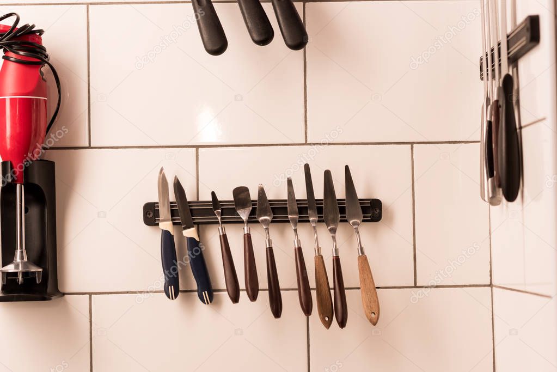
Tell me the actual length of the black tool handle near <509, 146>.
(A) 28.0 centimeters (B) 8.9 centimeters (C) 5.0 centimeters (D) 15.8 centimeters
(D) 15.8 centimeters

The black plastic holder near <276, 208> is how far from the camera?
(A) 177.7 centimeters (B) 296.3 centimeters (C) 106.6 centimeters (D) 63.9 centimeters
(C) 106.6 centimeters

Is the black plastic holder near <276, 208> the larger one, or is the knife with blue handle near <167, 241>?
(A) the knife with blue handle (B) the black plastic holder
(B) the black plastic holder

